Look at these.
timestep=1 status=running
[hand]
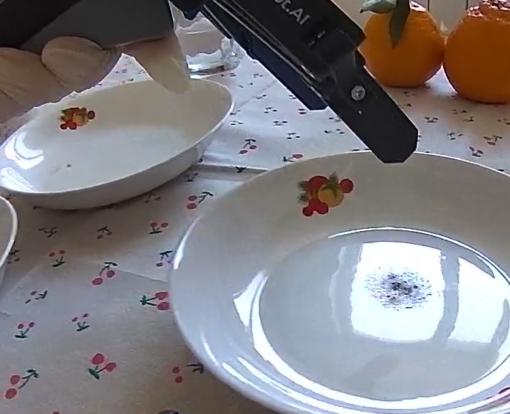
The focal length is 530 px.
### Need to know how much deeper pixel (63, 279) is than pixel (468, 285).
about 5.3 cm

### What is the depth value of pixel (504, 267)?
about 22.3 cm

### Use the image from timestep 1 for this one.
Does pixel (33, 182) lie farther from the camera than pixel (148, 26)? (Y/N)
Y

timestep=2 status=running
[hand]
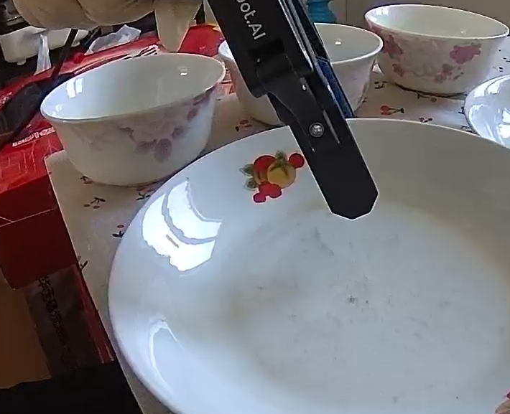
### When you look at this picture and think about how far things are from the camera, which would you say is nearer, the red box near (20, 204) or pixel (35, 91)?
the red box near (20, 204)

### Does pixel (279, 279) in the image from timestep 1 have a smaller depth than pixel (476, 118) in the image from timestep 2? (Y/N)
Y

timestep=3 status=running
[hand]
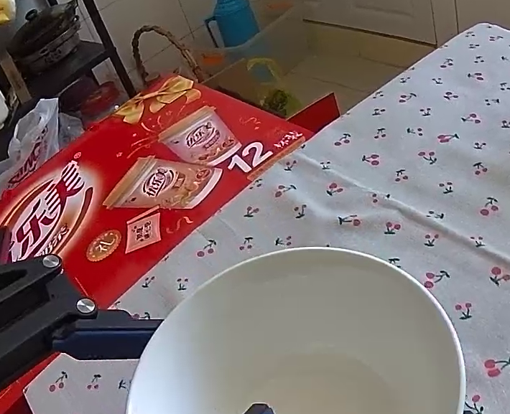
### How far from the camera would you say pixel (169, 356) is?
about 16.6 cm

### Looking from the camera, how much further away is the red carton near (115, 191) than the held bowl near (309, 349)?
about 40.3 cm

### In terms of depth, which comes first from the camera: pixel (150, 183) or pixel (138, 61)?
pixel (150, 183)

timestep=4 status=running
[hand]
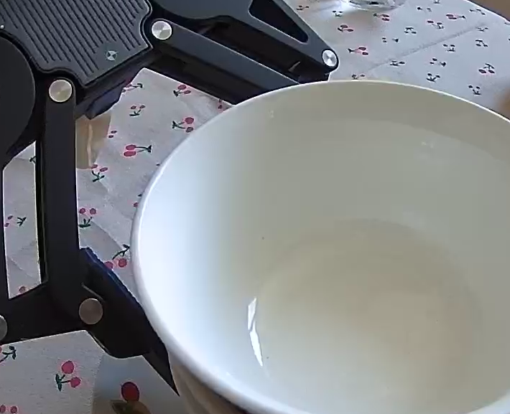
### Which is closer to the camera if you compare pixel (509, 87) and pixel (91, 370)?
pixel (91, 370)

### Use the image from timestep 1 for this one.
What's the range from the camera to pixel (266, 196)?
about 26.7 cm

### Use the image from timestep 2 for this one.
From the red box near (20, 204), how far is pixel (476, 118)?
about 33.8 cm

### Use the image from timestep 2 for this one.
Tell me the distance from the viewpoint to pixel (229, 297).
about 18.4 cm

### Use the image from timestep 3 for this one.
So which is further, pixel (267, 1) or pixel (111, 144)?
pixel (267, 1)

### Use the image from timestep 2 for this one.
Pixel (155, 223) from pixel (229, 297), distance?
about 3.7 cm

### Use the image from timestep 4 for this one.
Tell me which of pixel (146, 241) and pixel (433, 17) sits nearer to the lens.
pixel (146, 241)

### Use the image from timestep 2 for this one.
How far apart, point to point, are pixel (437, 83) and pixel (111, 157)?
about 22.9 cm

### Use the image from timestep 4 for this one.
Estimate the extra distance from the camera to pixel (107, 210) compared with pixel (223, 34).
about 10.4 cm

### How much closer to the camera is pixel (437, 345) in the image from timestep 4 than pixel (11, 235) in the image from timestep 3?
46.9 cm

